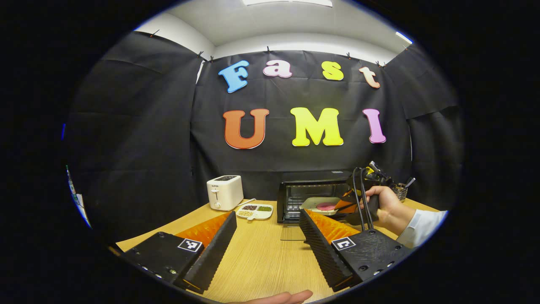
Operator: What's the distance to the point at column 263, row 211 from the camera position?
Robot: Roughly 51.7 cm from the viewpoint.
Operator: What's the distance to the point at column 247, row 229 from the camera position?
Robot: Roughly 39.6 cm from the viewpoint.
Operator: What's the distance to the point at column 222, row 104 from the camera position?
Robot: Roughly 83.4 cm from the viewpoint.
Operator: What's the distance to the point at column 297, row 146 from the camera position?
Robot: Roughly 76.7 cm from the viewpoint.
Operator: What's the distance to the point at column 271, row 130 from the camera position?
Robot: Roughly 79.4 cm from the viewpoint.
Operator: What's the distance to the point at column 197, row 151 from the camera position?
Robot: Roughly 81.3 cm from the viewpoint.
